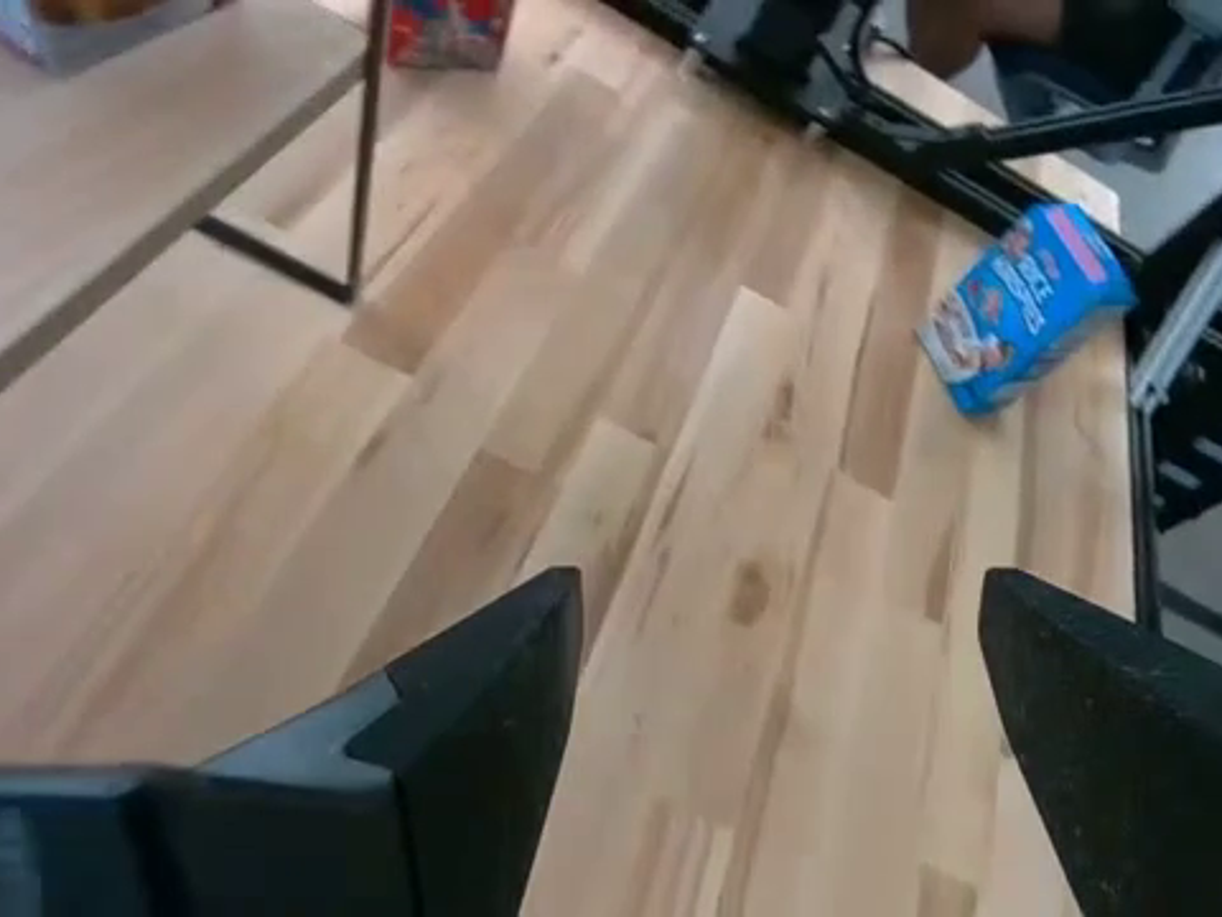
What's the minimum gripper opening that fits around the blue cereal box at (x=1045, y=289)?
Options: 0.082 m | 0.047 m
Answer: 0.082 m
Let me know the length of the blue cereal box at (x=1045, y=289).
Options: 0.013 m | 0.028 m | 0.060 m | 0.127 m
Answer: 0.127 m
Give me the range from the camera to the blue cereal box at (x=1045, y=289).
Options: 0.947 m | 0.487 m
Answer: 0.487 m
